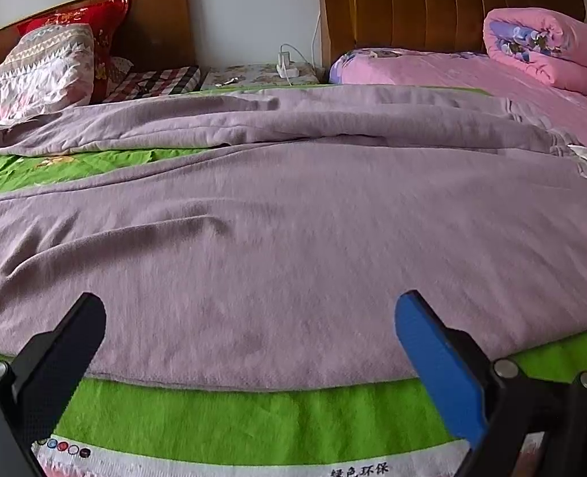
which is nearer, the surface at (x=186, y=123) or the surface at (x=64, y=69) Answer: surface at (x=186, y=123)
depth check: the surface at (x=282, y=33) vs the surface at (x=240, y=422), which is farther Answer: surface at (x=282, y=33)
Is the surface at (x=477, y=148) nearer to the point the photo was taken from than the green cloth seen at (x=230, y=416)? (Y/N) Answer: N
Give me the range from the camera to the surface at (x=532, y=43). Give it in cm. Roughly is fine. Answer: 106
